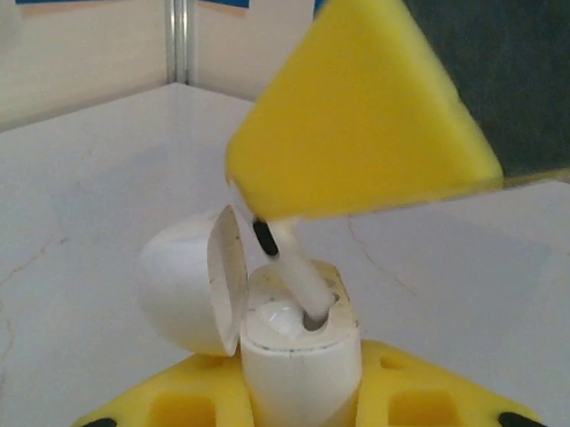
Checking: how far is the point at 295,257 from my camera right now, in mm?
~76 mm.

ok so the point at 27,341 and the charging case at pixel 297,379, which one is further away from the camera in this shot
The point at 27,341.

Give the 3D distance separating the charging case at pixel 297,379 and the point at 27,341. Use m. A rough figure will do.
~0.26 m.

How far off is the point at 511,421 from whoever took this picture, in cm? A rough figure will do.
~6 cm.

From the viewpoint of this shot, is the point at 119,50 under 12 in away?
No.

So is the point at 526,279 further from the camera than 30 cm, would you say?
Yes.

